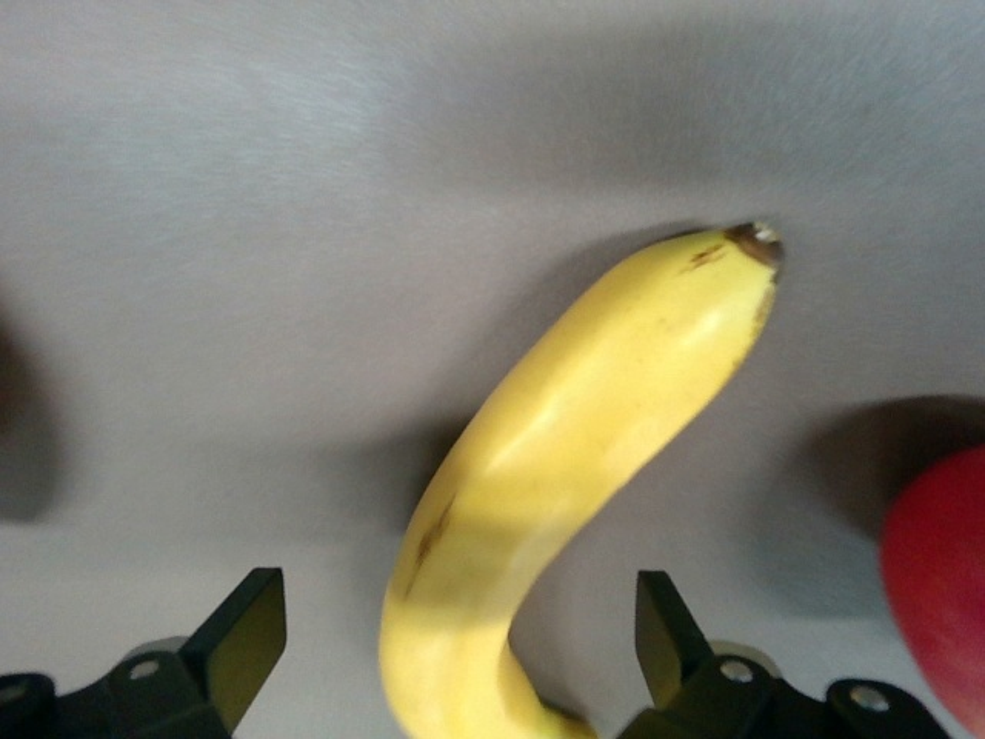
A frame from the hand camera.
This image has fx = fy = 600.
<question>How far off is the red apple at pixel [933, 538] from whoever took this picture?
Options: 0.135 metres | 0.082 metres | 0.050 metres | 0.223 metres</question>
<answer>0.135 metres</answer>
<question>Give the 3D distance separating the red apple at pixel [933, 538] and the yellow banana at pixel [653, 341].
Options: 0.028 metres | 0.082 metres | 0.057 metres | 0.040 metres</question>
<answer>0.082 metres</answer>
